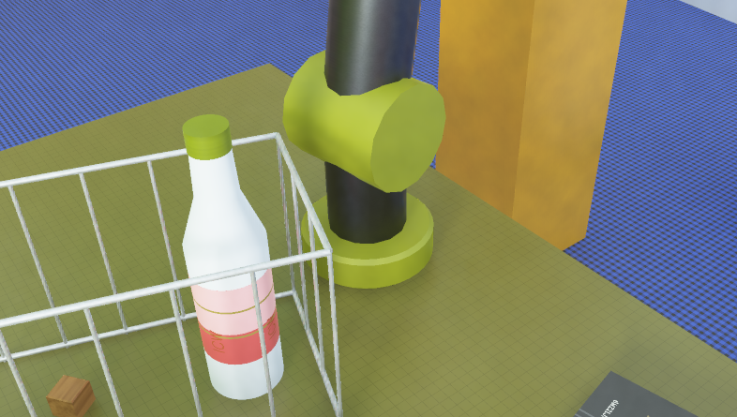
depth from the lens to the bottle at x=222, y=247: 531 mm.
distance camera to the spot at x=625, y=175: 1978 mm.
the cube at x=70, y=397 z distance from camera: 591 mm.
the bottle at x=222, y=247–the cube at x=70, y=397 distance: 182 mm.
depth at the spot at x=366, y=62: 619 mm.
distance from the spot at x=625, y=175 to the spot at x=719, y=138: 345 mm.
